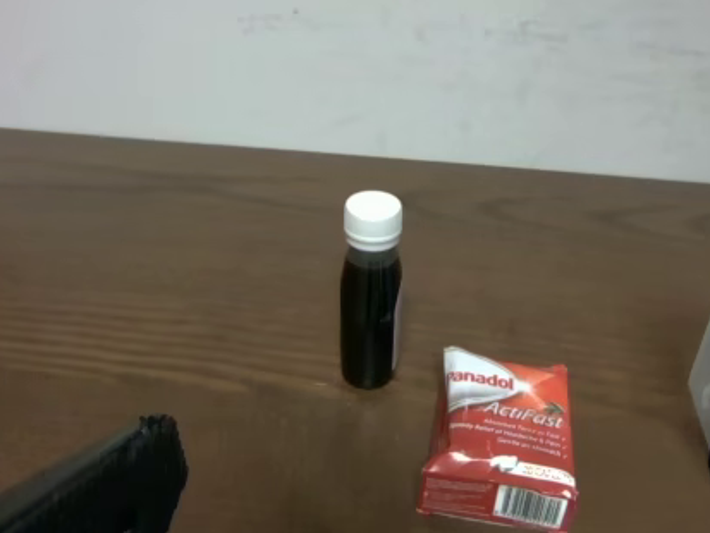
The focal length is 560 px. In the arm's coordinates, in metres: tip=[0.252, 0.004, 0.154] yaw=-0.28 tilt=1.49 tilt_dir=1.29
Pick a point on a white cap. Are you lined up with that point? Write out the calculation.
White cap: at (373, 207)
Going straight down, the gripper lands: below the picture
Error right in the picture ≈ -0.025 m
Error up in the picture ≈ 0.185 m
Picture right, in the arm's axes = (cos(yaw), sin(yaw)) = (cos(-0.28), sin(-0.28)) = (0.961, -0.276)
Picture up, in the arm's axes = (-sin(yaw), cos(yaw)) = (0.276, 0.961)
Move = error right × picture right + error up × picture up = -0.025 × (0.961, -0.276) + 0.185 × (0.276, 0.961) = (0.027, 0.185) m
Goal = tip + move = (0.252, 0.004) + (0.027, 0.185) = (0.279, 0.189) m
Length of the move = √(0.027² + 0.185²) = 0.187 m
Lined up (within 0.02 m)? 0.187 ≥ 0.02, so no
